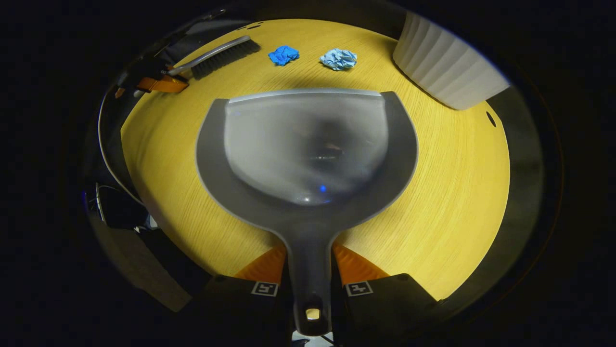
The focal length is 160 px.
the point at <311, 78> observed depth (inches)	6.7
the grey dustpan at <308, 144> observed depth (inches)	6.2
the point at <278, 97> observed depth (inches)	6.1
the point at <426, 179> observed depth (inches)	5.8
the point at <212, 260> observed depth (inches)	5.5
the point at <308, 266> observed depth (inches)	3.6
